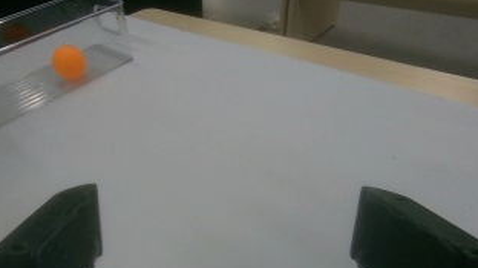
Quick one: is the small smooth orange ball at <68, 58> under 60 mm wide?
Yes.
